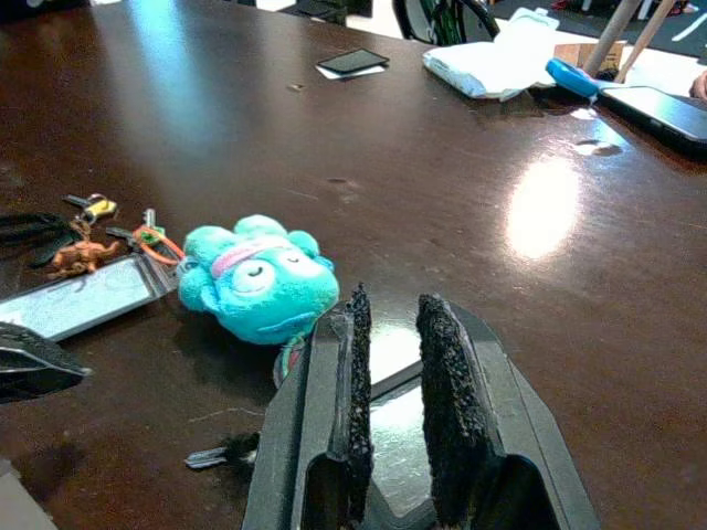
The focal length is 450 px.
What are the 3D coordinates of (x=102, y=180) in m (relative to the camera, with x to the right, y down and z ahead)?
(-0.212, -0.066, 0.370)

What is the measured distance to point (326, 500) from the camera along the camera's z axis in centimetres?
6.7

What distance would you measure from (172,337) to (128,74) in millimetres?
452

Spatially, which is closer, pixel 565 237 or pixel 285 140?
pixel 565 237

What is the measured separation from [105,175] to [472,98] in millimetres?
388

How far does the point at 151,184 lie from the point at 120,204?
0.03 metres

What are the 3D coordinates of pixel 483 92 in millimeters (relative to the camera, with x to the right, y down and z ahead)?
(138, -181, 480)

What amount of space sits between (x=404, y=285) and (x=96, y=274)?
196mm

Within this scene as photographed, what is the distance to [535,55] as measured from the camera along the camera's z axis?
0.51 metres

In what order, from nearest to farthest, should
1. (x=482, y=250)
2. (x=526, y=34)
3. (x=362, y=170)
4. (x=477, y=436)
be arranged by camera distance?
(x=477, y=436) < (x=482, y=250) < (x=362, y=170) < (x=526, y=34)

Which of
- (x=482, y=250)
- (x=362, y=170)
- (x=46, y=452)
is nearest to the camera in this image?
(x=46, y=452)

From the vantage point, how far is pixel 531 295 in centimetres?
27.6

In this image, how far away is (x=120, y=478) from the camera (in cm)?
19.3

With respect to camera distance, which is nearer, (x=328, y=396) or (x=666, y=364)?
(x=328, y=396)

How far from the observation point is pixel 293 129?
447mm

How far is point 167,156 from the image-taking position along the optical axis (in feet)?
1.32

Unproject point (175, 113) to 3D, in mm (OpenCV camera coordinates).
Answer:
(-193, -157, 474)

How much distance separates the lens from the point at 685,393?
0.22 m

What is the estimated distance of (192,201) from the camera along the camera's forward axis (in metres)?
0.35

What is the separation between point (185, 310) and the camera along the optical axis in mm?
264

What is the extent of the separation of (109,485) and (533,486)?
194 mm

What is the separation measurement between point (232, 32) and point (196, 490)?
2.270 ft

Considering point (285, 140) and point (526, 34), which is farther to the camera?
point (526, 34)
